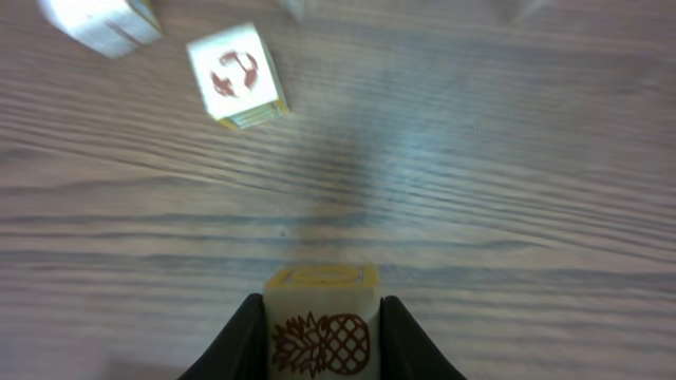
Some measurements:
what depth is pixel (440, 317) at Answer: approximately 16.9 cm
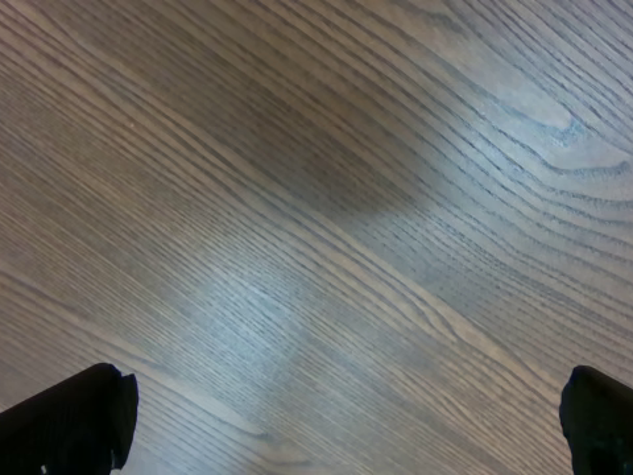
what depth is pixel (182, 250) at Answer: approximately 27.6 cm
